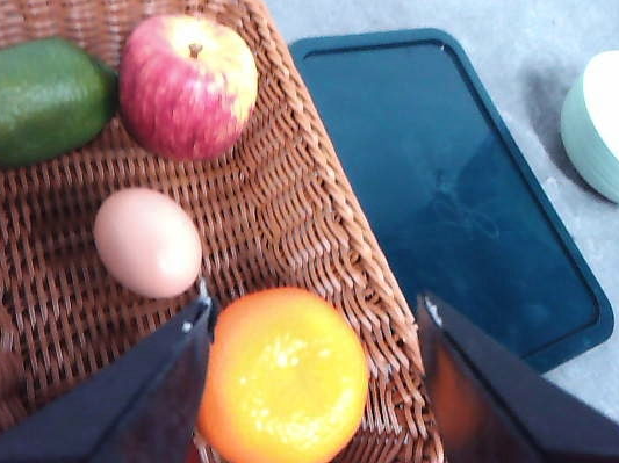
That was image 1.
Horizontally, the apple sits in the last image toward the left.
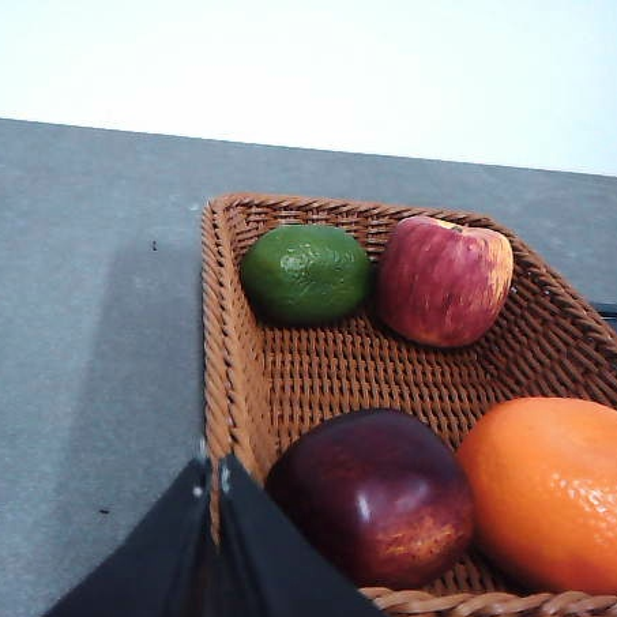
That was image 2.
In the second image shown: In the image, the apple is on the right.
